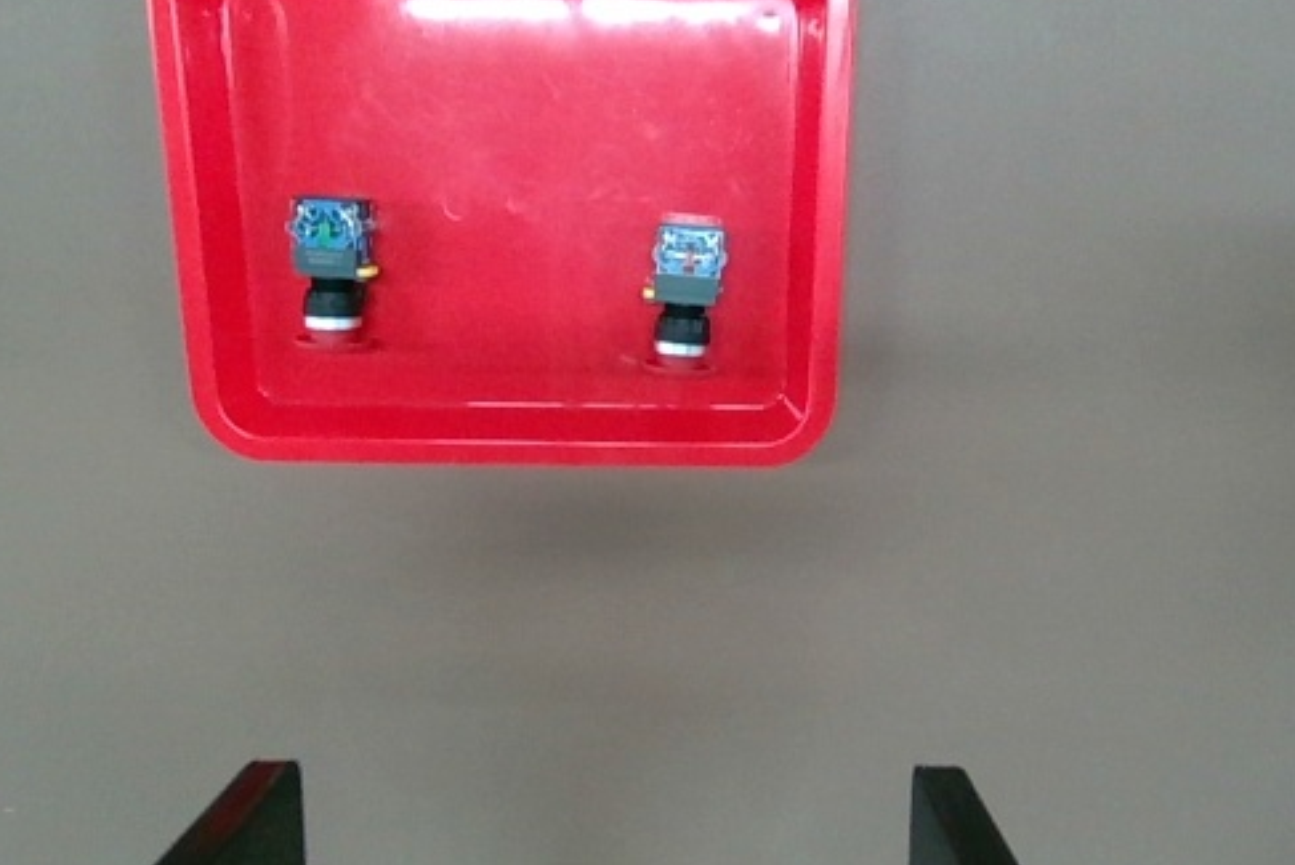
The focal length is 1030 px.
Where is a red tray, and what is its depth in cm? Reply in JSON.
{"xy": [535, 91], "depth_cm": 51.6}
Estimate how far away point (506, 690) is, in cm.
60.2
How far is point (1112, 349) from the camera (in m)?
0.553
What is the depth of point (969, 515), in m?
0.576
